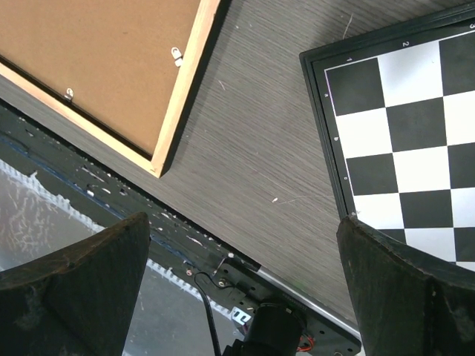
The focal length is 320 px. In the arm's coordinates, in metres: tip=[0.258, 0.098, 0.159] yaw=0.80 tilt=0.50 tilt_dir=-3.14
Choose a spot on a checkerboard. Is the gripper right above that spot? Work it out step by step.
Checkerboard: pixel (458, 148)
Where the gripper would land: (308, 119)
Error right in the image ≈ 0.110 m
Error up in the image ≈ 0.001 m
Image right, in the arm's axes = (cos(yaw), sin(yaw)) = (cos(0.80), sin(0.80)) = (0.697, 0.717)
Image up, in the arm's axes = (-sin(yaw), cos(yaw)) = (-0.717, 0.697)
Move = error right * image right + error up * image up = 0.110 * (0.697, 0.717) + 0.001 * (-0.717, 0.697) = (0.076, 0.080) m
New position = tip + move = (0.258, 0.098) + (0.076, 0.080) = (0.334, 0.178) m
Length of the move = sqrt(0.076^2 + 0.080^2) = 0.110 m
Lined up (within 0.02 m)? 0.110 >= 0.02, so no
